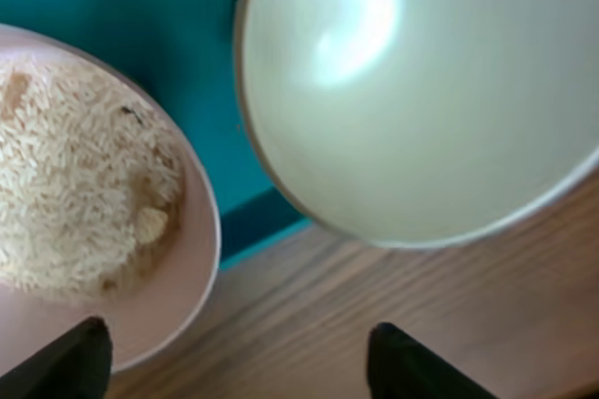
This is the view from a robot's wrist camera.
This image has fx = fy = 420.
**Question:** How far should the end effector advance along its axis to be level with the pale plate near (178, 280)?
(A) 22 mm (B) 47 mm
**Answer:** B

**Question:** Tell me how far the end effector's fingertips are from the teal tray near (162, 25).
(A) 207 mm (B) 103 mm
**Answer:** B

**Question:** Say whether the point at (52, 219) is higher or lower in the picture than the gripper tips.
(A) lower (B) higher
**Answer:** B

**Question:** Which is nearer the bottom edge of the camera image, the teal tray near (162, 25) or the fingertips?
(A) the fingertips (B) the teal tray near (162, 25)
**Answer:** A

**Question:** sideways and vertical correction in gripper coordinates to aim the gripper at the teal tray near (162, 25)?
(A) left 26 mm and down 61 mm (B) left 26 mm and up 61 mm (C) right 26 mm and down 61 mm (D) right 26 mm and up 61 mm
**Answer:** B

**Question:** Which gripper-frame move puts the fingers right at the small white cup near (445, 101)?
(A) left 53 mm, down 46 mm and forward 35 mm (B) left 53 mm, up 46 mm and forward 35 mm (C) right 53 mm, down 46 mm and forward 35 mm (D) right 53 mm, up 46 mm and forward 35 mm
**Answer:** D

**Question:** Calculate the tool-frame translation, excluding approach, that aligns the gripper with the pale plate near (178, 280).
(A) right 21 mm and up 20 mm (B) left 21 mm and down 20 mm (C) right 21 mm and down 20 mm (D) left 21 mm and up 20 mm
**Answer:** B

